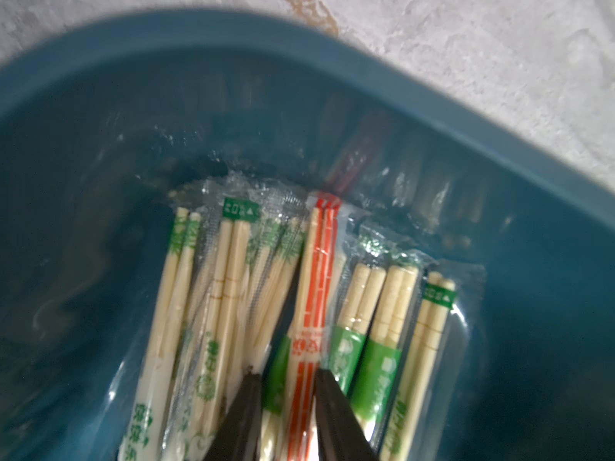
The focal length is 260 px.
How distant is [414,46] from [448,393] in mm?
130

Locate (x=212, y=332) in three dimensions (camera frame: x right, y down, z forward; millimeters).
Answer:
(-31, 31, 82)

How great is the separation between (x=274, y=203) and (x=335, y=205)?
0.022m

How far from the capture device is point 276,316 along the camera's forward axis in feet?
0.292

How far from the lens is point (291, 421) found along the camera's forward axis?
82 millimetres

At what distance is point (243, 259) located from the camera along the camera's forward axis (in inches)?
3.43

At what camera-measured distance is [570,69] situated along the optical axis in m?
0.123

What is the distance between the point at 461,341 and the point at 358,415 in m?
0.048

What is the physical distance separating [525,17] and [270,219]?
0.135 m

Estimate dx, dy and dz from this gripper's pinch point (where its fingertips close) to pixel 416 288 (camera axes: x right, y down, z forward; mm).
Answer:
(47, -32, 5)

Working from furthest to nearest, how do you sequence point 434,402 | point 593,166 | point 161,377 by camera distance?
1. point 593,166
2. point 434,402
3. point 161,377

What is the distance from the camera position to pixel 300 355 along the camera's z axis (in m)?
0.086

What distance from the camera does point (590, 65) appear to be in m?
0.124

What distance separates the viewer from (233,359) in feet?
0.273

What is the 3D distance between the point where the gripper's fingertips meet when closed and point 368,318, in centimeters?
3.6

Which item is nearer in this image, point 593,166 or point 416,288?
point 416,288

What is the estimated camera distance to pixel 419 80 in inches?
4.35

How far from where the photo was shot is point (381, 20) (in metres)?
0.107

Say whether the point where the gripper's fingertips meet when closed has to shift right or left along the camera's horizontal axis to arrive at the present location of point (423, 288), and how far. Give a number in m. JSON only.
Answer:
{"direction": "right", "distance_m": 0.050}

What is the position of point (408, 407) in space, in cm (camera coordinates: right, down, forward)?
(3.6, 6.1, 9.6)

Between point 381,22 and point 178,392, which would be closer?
point 178,392

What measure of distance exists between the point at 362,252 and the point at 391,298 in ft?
0.062

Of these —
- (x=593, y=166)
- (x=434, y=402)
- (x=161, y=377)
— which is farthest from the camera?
(x=593, y=166)

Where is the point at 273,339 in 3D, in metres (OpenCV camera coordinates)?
(-0.012, 0.036, 0.089)

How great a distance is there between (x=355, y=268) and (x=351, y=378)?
3.8 cm

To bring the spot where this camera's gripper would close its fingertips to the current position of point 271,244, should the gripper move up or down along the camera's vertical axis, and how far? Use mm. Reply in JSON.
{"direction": "up", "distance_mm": 48}
